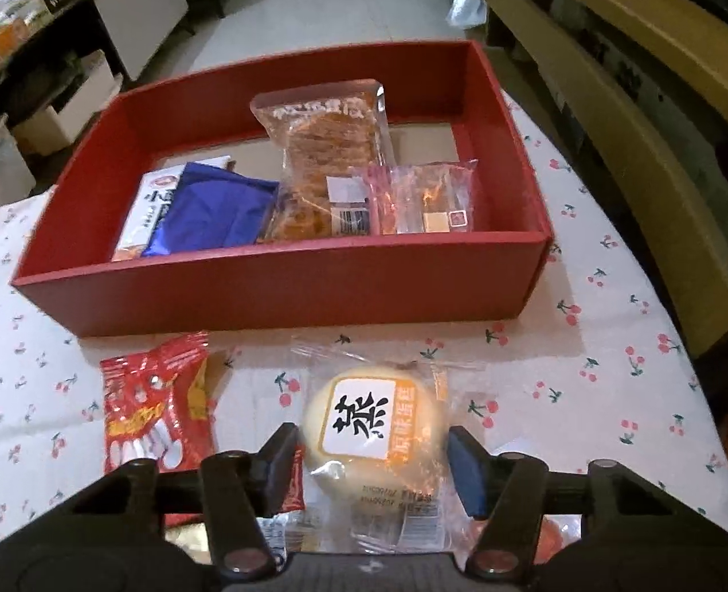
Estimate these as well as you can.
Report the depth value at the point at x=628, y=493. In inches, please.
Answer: 2.7
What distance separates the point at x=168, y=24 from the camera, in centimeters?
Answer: 106.4
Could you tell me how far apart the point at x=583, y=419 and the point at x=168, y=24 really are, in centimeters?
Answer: 147.9
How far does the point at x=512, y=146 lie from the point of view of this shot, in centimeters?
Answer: 19.7
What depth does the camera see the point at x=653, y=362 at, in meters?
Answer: 0.199
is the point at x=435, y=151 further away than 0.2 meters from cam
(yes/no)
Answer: Yes.
